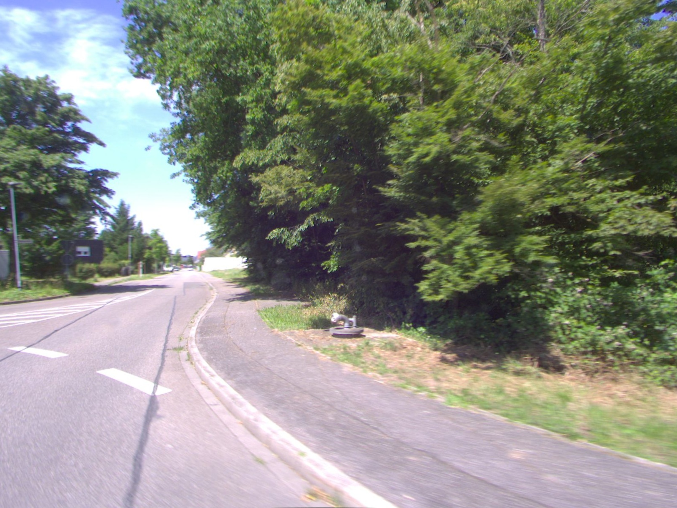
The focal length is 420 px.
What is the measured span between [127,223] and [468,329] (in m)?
70.5

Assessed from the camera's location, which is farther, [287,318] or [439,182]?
[287,318]

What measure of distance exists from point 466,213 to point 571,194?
6.76 ft

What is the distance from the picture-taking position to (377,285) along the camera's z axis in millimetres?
8694

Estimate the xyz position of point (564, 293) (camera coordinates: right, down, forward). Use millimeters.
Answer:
(3745, 625, 7048)

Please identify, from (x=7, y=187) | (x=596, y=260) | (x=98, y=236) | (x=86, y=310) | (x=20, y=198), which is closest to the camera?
(x=596, y=260)

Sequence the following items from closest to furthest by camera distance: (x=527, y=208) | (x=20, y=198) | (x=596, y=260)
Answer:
(x=527, y=208), (x=596, y=260), (x=20, y=198)

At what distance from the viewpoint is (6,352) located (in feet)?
22.6

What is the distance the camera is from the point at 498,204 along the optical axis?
5755mm

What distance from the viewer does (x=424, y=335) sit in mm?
7672

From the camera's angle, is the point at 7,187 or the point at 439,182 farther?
the point at 7,187

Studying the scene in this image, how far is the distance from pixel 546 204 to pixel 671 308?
8.12 ft

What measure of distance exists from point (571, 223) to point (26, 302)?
19535mm

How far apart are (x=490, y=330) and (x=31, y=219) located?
24.1 metres

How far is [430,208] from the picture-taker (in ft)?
22.1

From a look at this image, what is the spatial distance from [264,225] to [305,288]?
6512 millimetres

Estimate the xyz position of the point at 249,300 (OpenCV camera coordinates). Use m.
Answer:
(-3.45, 1.74, 15.98)

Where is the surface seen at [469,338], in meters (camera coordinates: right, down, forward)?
(2.21, 1.39, 7.11)

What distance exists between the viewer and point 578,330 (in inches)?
260

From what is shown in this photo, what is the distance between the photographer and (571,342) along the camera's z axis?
6.57 metres

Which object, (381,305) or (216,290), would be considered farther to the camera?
(216,290)

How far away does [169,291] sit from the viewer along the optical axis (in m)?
21.8

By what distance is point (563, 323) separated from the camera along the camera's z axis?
663cm
